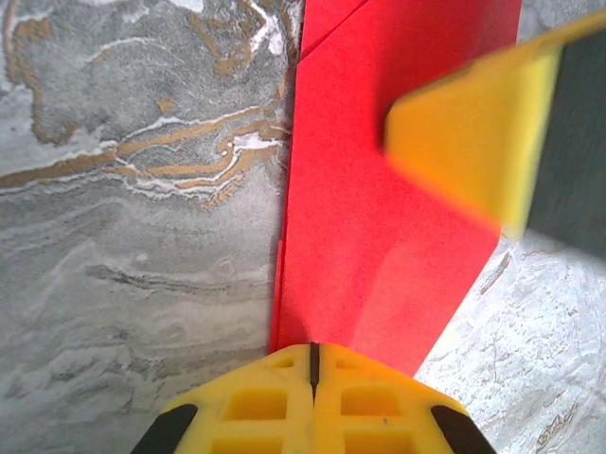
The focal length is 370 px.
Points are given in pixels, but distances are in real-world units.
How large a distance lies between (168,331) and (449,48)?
108 mm

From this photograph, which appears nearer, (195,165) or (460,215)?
(195,165)

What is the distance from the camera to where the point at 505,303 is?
15.4 centimetres

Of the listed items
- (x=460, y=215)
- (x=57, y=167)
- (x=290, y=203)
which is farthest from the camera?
(x=460, y=215)

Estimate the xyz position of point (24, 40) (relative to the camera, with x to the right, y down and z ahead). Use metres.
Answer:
(-0.043, -0.028, 0.056)

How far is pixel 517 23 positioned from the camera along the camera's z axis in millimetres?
130

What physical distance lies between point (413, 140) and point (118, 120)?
0.06 metres

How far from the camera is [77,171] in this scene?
6.2 centimetres

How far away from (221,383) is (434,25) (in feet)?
0.35

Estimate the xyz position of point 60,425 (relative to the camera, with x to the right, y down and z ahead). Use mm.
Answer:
(-44, 35, 65)

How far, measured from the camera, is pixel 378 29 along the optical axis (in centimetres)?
9.3

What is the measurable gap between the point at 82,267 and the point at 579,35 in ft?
0.30

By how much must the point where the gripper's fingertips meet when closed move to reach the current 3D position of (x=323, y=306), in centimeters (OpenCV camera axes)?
(0.3, -1.5, 0.2)

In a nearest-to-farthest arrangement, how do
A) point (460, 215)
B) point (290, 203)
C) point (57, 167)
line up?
1. point (57, 167)
2. point (290, 203)
3. point (460, 215)

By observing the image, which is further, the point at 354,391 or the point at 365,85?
the point at 365,85

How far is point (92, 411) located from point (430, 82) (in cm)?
10.9

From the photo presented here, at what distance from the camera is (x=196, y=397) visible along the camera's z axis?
0.215 feet

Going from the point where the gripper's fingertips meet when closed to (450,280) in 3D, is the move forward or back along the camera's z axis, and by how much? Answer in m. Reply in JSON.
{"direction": "forward", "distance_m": 0.035}

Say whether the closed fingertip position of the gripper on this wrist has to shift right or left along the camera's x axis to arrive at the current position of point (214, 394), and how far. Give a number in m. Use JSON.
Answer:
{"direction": "left", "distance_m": 0.018}

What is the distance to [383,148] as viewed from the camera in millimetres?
99

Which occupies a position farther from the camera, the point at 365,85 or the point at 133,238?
the point at 365,85

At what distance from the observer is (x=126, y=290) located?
0.07 meters

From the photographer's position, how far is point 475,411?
151 mm

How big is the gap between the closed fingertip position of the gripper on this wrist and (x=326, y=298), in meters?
0.02

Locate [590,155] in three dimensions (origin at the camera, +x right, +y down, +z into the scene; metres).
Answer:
(0.051, -0.013, 0.067)

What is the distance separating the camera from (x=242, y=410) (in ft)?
0.23
